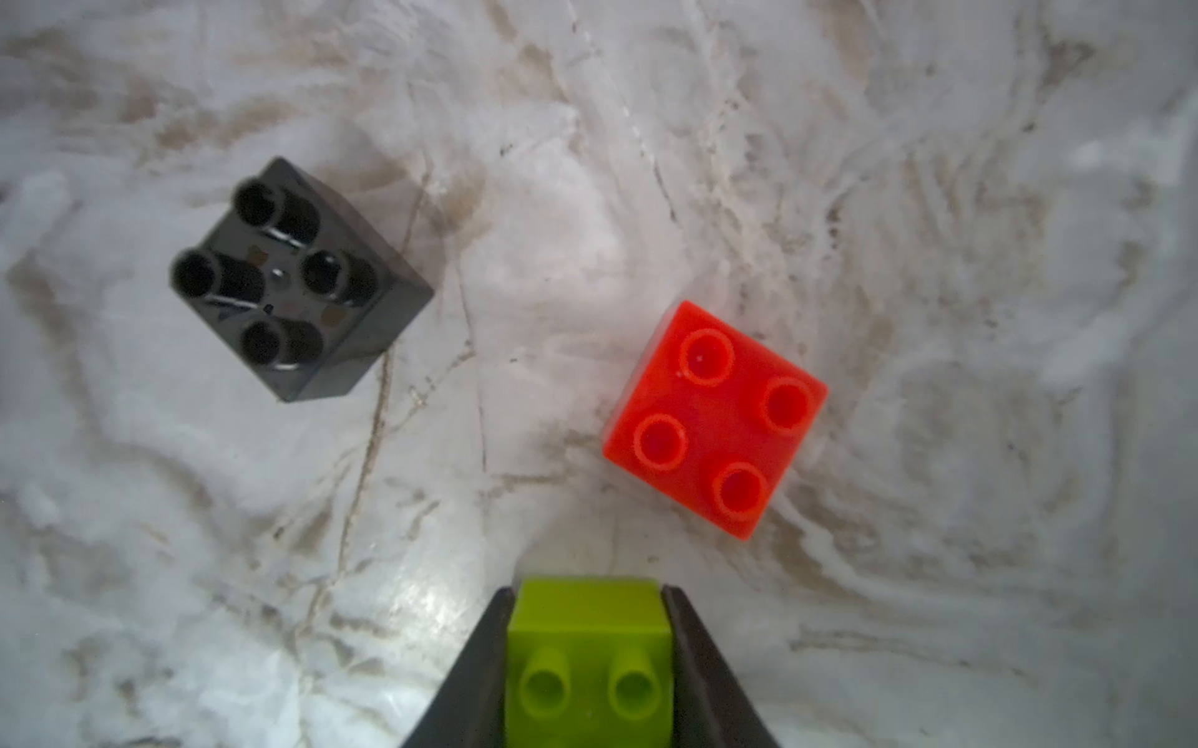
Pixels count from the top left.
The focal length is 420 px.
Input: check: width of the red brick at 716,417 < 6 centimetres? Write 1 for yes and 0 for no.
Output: 1
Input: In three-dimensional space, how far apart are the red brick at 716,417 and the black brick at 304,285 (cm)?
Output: 7.7 centimetres.
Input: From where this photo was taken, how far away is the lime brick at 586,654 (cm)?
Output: 7.5 centimetres.
